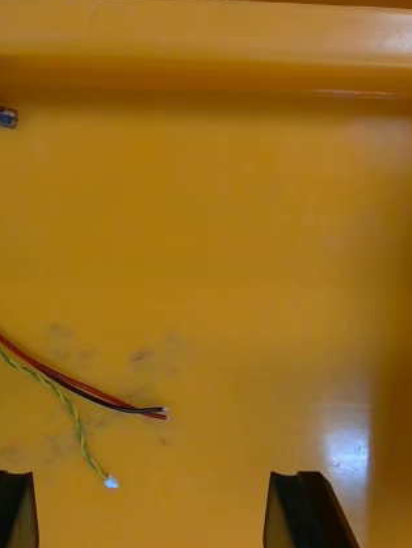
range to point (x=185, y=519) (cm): 24.8
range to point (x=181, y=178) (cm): 20.1
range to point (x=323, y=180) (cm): 21.0
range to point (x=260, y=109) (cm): 19.7
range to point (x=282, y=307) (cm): 22.3
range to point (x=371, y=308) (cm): 22.9
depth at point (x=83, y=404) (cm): 22.4
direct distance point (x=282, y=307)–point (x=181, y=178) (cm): 6.9
